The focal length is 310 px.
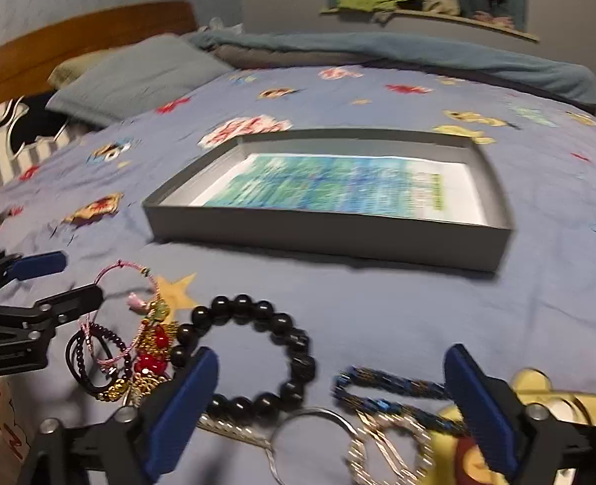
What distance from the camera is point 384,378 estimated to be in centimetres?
13.7

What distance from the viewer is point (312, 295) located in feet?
0.619

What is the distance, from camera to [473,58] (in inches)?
34.32

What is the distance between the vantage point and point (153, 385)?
0.155 meters

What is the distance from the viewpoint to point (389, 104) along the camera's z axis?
579 mm

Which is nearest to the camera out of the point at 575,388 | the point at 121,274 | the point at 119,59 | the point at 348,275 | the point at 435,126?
the point at 575,388

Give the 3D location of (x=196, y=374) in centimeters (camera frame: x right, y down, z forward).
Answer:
(-3.3, 4.1, 8.7)

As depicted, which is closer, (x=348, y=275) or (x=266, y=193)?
(x=348, y=275)

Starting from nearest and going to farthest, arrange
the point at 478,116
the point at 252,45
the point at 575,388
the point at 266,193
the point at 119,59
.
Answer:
the point at 575,388 < the point at 266,193 < the point at 478,116 < the point at 119,59 < the point at 252,45

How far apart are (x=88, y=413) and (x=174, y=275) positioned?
0.125m

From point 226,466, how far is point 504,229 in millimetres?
206

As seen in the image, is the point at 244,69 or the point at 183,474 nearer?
the point at 183,474

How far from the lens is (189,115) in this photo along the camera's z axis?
25.97 inches

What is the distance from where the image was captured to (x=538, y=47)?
4.451ft

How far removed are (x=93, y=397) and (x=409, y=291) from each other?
0.746ft

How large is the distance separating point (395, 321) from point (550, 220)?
0.202 m

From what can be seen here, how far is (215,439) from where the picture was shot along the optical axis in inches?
5.29

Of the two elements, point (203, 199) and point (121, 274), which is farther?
point (203, 199)

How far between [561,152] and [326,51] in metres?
0.986

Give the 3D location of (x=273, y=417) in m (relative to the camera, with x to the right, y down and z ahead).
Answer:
(-0.014, 0.087, 0.136)

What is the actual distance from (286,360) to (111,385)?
0.124m

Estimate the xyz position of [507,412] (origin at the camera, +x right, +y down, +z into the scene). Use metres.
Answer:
(0.054, 0.044, 0.057)

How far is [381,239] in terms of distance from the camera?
189 millimetres
